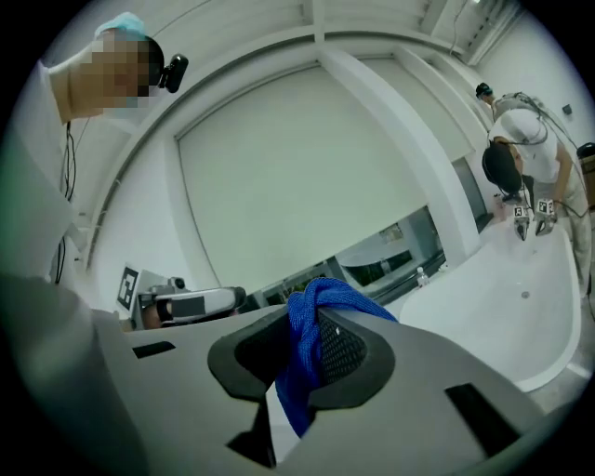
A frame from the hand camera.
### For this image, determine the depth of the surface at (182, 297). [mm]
About 114 mm.

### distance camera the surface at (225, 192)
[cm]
I'd estimate 83.8 cm.

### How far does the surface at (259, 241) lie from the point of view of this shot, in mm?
It's about 810 mm away.

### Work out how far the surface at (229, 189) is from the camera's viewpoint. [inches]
32.9 in.

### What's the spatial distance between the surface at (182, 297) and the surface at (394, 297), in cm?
They're about 114.0 cm apart.

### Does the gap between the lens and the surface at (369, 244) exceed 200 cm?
No

